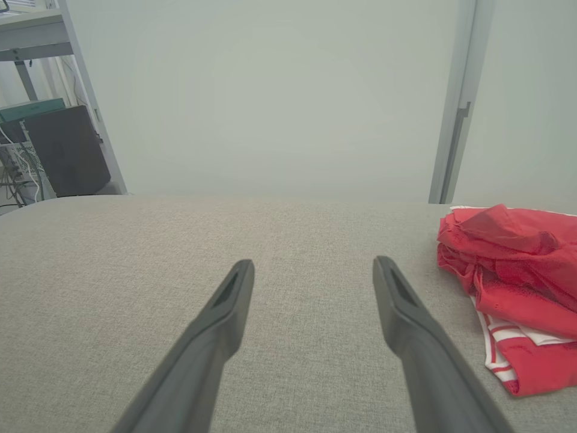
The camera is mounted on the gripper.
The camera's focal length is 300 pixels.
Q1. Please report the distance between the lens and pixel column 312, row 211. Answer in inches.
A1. 19.5

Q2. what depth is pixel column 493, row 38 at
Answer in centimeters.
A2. 63.4

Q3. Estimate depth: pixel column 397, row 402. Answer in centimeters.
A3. 20.5

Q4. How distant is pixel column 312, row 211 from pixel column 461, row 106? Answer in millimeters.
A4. 507

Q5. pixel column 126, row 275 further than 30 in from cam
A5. No

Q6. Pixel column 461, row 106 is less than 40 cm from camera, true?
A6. No

